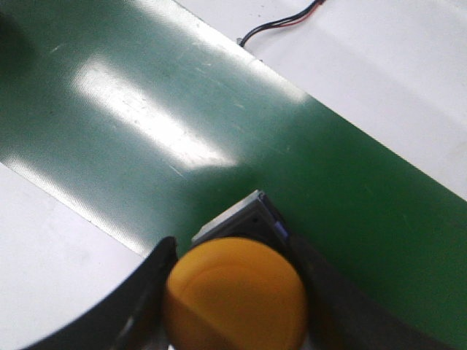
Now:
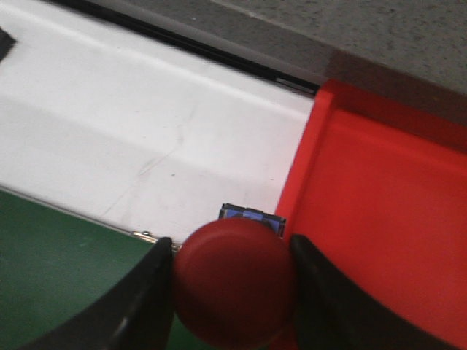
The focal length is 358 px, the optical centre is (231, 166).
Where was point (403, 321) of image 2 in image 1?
on the gripper
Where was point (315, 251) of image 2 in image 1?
on the gripper
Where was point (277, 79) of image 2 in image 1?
out of view
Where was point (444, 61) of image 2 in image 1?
out of view
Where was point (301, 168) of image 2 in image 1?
out of view
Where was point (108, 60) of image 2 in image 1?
[442, 17]
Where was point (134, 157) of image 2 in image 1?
[450, 134]
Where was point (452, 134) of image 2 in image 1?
out of view
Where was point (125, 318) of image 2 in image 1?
on the gripper
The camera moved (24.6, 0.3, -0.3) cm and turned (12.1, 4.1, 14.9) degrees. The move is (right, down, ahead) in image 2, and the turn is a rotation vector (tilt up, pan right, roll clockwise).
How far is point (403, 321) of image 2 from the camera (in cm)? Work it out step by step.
Match in image 1: it moves with the camera, so can't triangulate
Depth ≈ 6.7 cm
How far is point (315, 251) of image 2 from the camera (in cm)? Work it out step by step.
Match in image 1: it moves with the camera, so can't triangulate
Depth ≈ 9.6 cm
